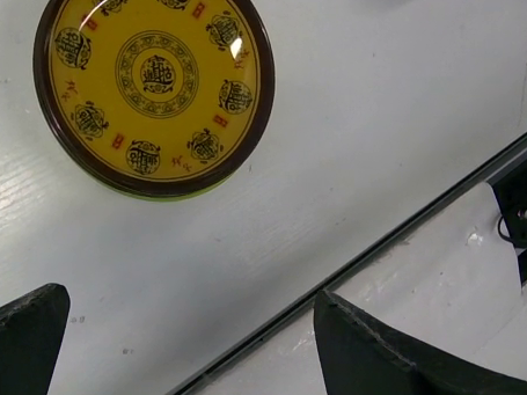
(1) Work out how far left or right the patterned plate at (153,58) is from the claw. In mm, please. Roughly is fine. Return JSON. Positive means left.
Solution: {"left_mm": 29}
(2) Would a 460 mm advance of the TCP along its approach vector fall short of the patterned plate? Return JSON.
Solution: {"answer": false}
